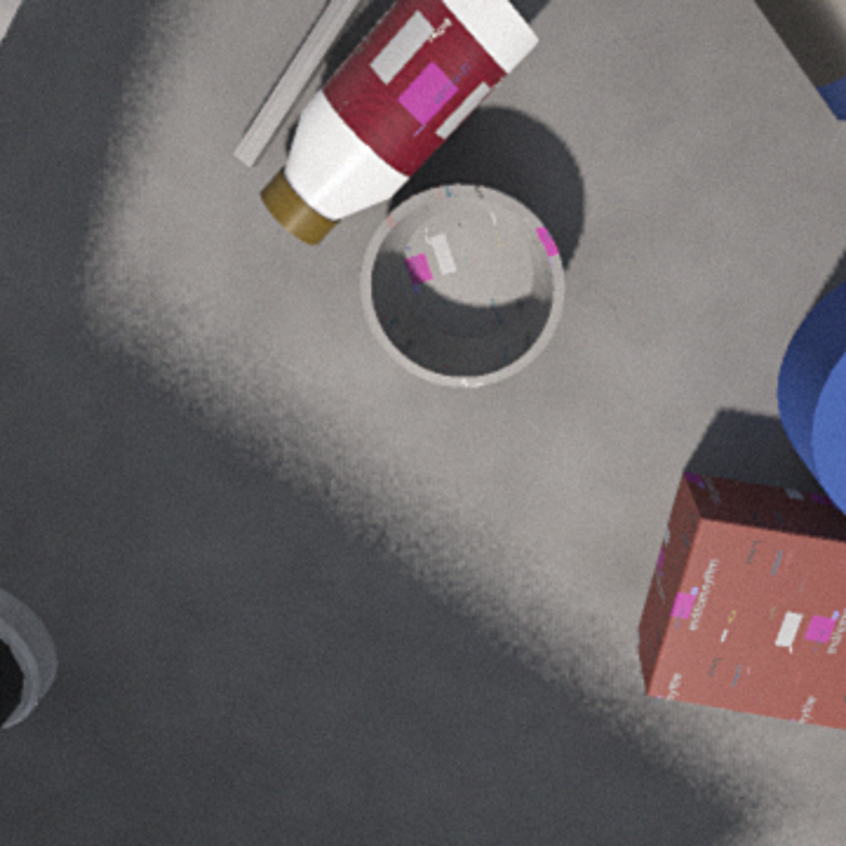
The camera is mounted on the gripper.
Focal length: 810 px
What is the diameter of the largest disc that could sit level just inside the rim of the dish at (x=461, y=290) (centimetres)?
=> 7.2 cm
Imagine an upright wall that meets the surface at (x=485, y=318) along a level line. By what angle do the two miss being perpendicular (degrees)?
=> 0 deg
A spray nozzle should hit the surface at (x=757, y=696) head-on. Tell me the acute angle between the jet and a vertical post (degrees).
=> 0 deg
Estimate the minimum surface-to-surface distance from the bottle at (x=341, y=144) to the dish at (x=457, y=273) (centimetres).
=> 0.5 cm
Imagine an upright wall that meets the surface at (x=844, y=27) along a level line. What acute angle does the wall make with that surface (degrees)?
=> 55 deg
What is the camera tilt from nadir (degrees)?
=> 24 deg
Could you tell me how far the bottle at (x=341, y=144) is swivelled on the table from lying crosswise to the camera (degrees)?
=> 45 deg
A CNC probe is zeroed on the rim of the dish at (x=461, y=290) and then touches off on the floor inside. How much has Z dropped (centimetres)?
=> 3.0 cm
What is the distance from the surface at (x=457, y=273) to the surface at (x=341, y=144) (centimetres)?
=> 7.8 cm
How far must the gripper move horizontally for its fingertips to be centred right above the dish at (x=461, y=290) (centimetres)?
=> 3.0 cm
